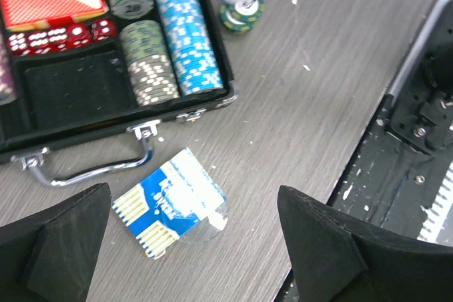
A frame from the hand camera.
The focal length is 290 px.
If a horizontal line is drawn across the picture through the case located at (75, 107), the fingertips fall below it.
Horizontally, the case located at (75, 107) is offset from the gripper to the left.
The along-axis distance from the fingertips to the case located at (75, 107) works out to 0.140 meters.
